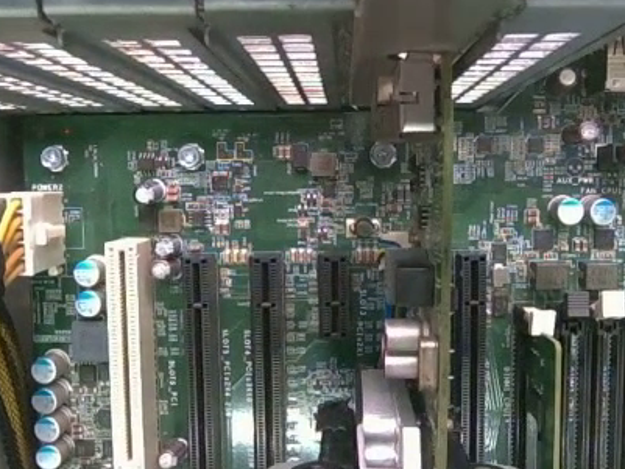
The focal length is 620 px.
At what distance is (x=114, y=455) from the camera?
0.186 metres

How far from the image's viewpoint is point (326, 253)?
0.184 meters

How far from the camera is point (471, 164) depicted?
0.186m

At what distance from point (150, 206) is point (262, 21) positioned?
0.117 metres

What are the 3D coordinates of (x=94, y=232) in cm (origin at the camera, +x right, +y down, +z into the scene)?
(-6.7, -0.1, 19.5)

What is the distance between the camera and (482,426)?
18.8cm

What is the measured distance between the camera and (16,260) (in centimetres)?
16.7

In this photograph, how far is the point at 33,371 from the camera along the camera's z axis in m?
0.191

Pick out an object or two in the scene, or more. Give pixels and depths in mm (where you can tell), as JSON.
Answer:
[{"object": "gpu", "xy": [444, 309]}, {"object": "green motherboard", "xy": [278, 178], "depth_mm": 190}]

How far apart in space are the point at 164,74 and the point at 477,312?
4.43 inches

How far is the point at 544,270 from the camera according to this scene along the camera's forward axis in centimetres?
18.2

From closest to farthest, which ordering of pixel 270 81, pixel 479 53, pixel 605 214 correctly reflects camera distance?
pixel 479 53 < pixel 270 81 < pixel 605 214

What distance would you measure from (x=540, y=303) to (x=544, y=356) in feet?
0.083

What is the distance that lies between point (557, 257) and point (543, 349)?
3.4cm

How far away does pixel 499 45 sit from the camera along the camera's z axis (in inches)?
3.91

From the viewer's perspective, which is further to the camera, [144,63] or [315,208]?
[315,208]

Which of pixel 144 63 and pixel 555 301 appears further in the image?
pixel 555 301

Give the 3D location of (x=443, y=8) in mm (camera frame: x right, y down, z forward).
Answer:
(17, -29, 78)
